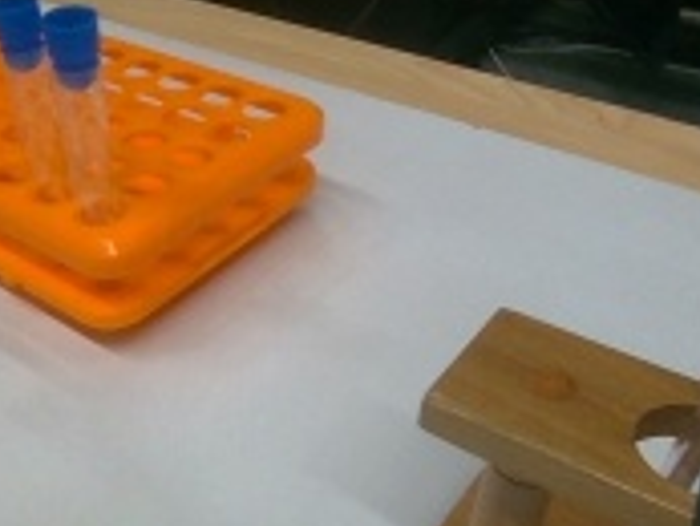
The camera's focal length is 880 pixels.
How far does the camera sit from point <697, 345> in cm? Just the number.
32.0
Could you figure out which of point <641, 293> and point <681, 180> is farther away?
point <681, 180>
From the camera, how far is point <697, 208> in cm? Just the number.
39.0
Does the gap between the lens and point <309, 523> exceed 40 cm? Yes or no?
no
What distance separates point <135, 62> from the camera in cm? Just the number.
38.1
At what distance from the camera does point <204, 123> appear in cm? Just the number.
33.6
